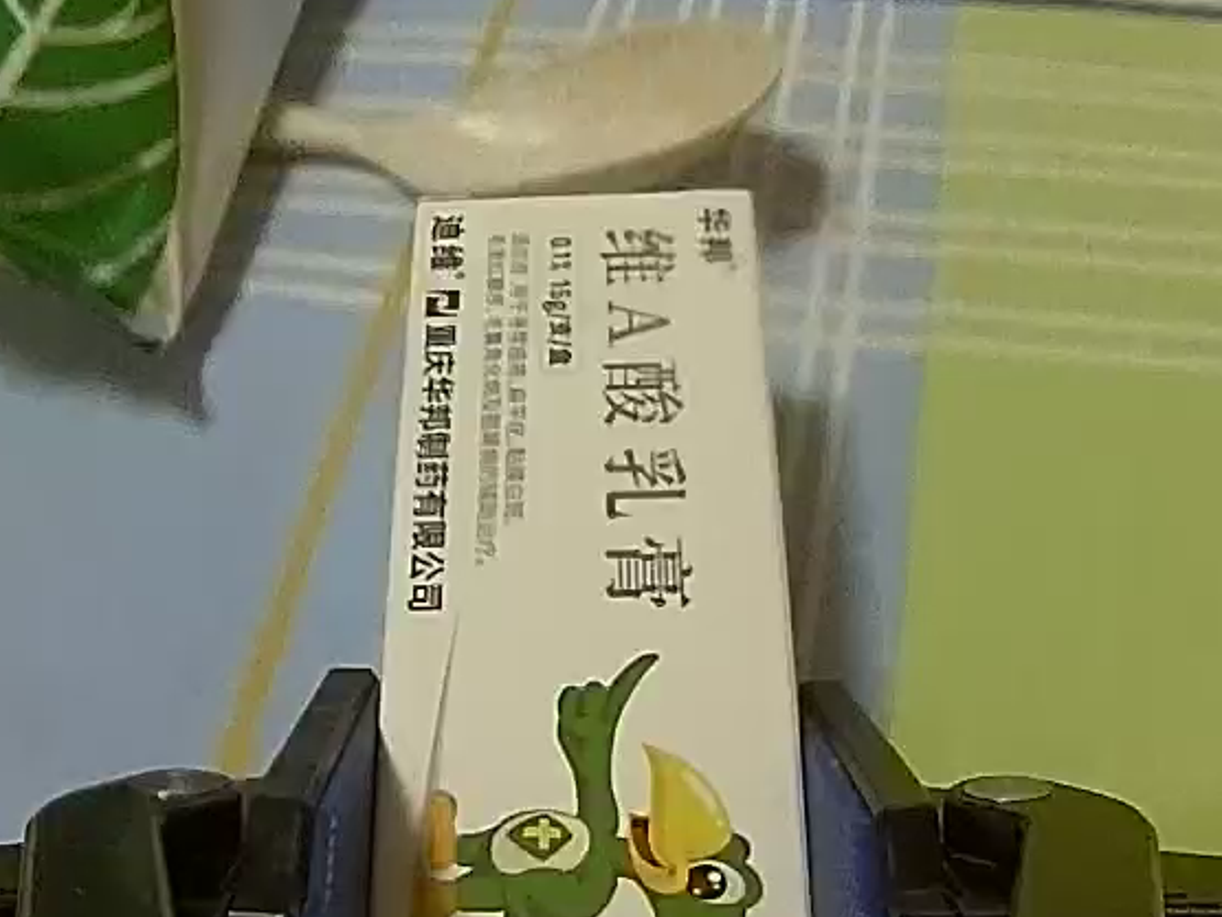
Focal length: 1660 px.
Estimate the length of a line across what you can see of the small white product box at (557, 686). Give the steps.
True size ≈ 3.4 cm
Edge pixels: (384, 694), (792, 676)
Size in the image = √((792 − 384)² + (694 − 676)²) = 408 px
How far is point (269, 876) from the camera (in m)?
0.10
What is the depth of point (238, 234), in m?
0.24
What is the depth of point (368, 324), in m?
0.23
